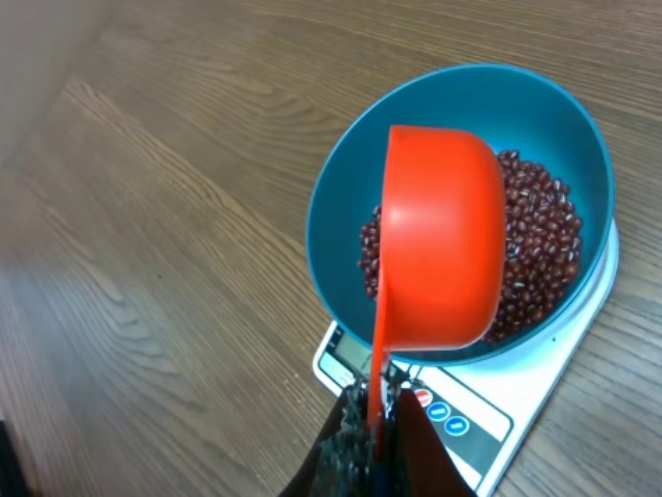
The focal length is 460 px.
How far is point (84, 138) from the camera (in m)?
0.654
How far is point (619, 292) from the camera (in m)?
0.278
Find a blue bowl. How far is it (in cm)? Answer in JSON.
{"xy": [497, 101], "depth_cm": 26.6}
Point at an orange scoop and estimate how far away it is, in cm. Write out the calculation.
Location: (442, 253)
Endpoints: (379, 275), (501, 283)
Apparent span = sqrt((501 - 379)**2 + (283 - 275)**2) = 122 px
Actual span ~ 2.9 cm
Distance from the camera = focal length * actual span / apparent span = 460 * 2.9 / 122 = 10.9 cm
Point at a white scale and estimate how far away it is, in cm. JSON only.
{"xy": [482, 398], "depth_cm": 27.4}
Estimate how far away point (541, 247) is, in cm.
25.4
